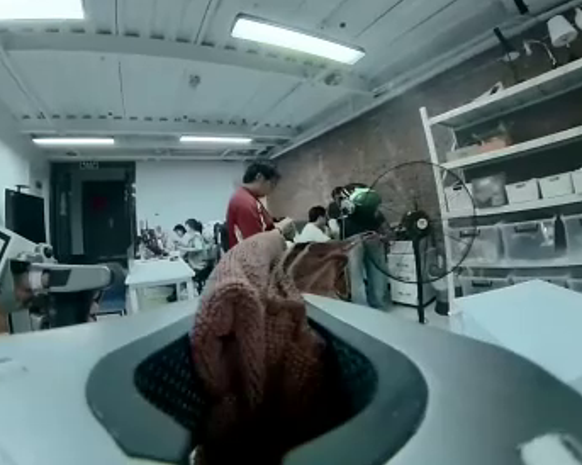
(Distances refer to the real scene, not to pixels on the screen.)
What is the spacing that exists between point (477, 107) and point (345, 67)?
1.665 meters

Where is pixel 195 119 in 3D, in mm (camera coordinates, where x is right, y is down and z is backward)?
(-1569, -1814, -3720)

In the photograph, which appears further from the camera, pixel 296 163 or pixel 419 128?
pixel 296 163

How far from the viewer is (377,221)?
250.7cm

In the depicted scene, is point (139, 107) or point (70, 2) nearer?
point (70, 2)

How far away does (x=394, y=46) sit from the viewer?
228.5 cm

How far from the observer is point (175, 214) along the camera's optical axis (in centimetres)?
486.6

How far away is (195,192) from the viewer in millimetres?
4996

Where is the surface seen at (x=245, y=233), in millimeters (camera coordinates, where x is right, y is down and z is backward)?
(-300, 11, -1683)

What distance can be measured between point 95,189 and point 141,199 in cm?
129.2

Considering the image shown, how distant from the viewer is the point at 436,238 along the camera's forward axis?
280.1cm

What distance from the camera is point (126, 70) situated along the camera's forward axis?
2021mm

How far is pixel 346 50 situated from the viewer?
1.753 metres

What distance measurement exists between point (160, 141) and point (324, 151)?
299.2 centimetres

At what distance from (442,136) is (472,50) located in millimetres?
986

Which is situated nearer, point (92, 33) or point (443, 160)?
point (92, 33)

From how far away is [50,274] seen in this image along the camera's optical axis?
0.798 ft

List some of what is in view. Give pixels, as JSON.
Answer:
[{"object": "cloth", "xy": [250, 369]}]
